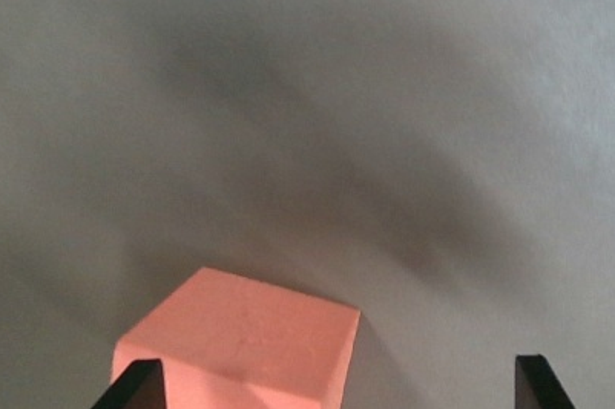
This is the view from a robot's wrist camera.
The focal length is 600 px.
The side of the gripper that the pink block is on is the left.
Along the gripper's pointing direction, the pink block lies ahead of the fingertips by 0.014 metres.
